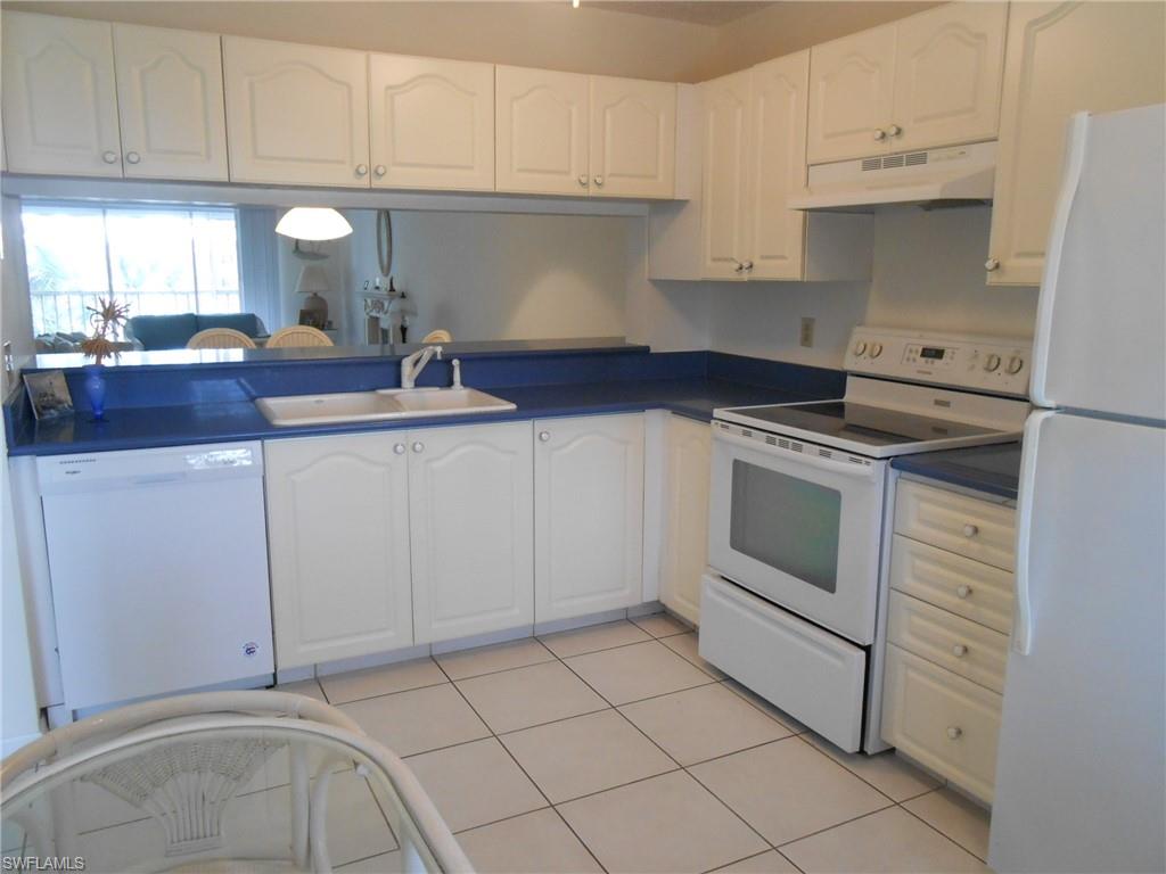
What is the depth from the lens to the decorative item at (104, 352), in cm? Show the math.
Edges: (117, 300), (92, 416)
Real span across the view: about 38.9 cm
Apparent span = sqrt((117 - 92)^2 + (416 - 300)^2) = 119 px
Focal length: about 880 px
Depth = focal length * real span / apparent span = 880 * 38.9 / 119 = 287.7 cm
